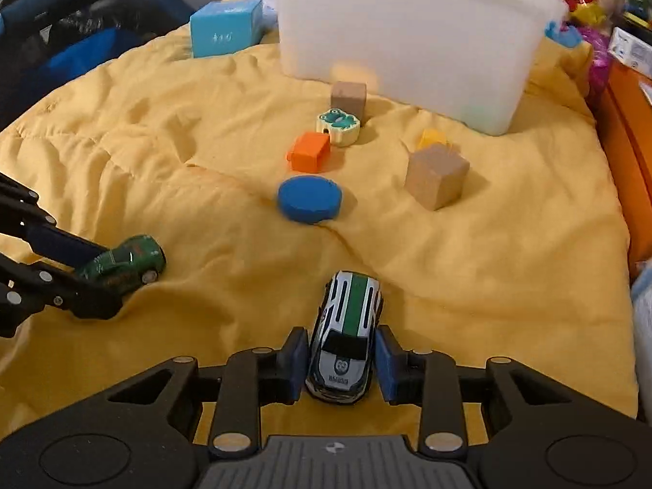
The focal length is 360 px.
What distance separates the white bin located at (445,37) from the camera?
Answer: 247mm.
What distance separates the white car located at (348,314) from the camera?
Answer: 147mm.
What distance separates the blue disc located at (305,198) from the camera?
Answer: 216mm.
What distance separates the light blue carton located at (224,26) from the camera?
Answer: 361mm.
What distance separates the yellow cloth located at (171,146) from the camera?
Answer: 252mm.
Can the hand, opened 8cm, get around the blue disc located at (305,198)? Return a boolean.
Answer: True
